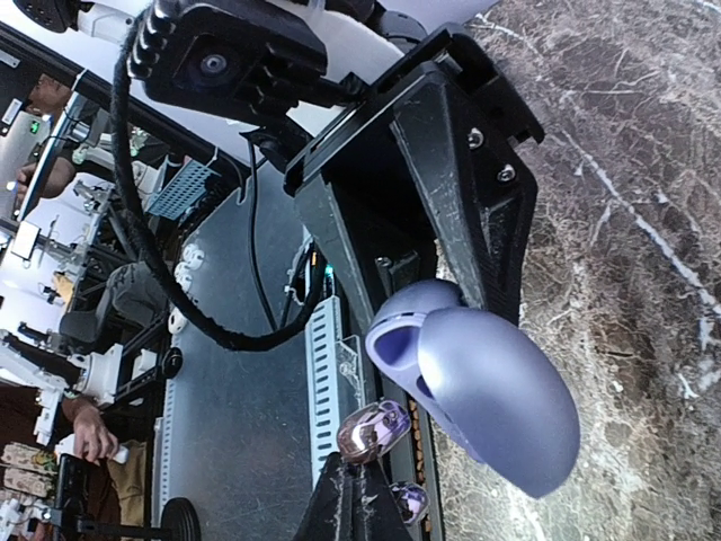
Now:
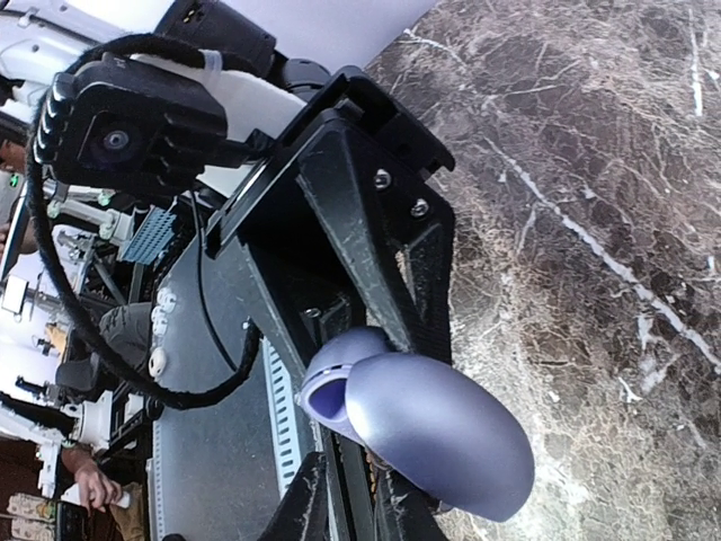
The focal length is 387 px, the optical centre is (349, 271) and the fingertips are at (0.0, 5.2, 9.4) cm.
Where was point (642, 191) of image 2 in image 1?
[711, 203]
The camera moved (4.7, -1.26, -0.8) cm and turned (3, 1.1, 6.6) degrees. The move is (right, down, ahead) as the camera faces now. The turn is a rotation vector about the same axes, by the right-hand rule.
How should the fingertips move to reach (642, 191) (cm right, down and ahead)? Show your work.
Match in image 1: (711, 203)
Lens distortion: too large to triangulate
Depth by eye ≈ 19.0 cm
Right of the camera ≈ 18.3 cm
Down from the camera ≈ -5.0 cm
From the fingertips = (right, down, depth) - fingertips = (18.3, -5.0, 19.0) - (0.0, 5.2, 9.4) = (18.3, -10.2, 9.6) cm
Between the fingers? no
